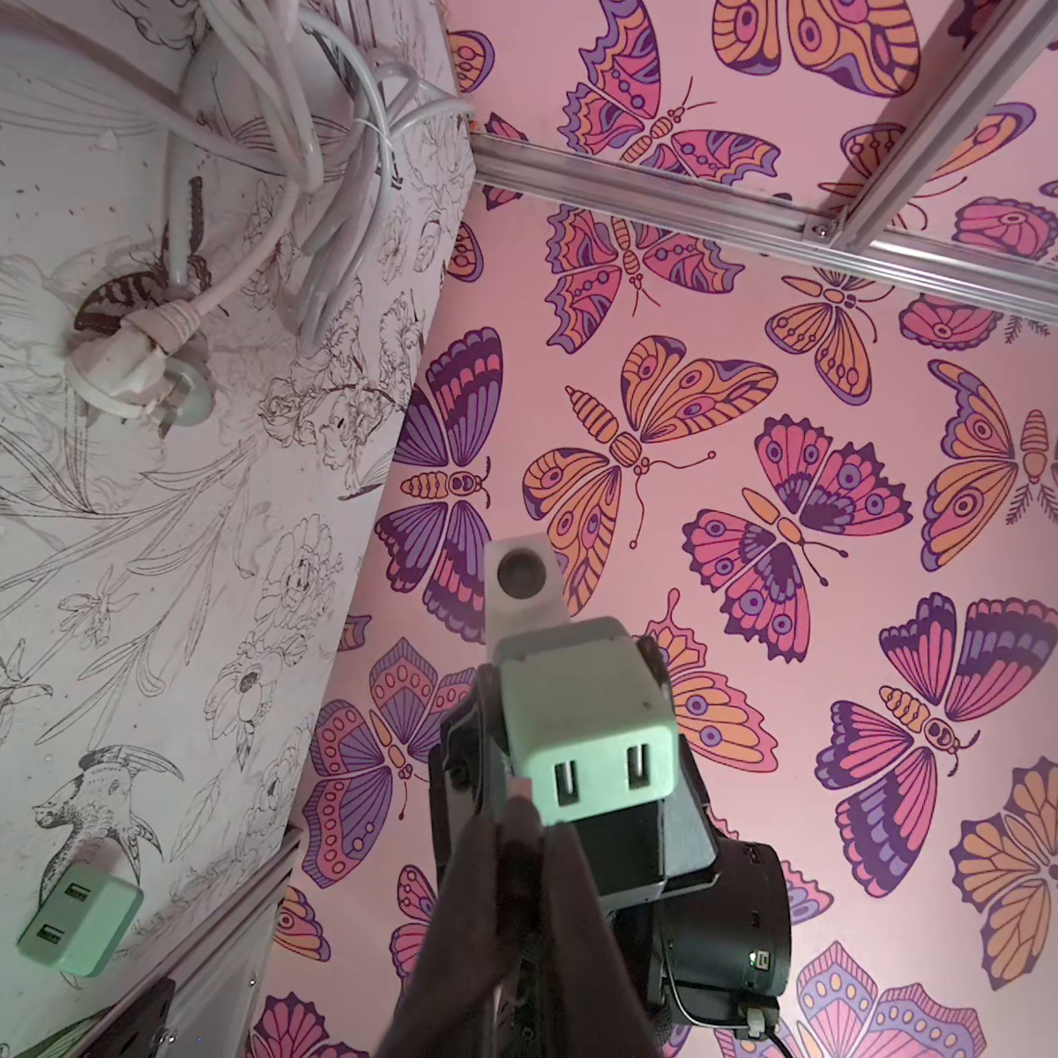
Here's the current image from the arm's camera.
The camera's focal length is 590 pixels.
A gripper closing on the green adapter seen at <75, 931> needs an opening of about 0.045 m.
The camera sees the green adapter seen at <75, 931> at a depth of 0.295 m.
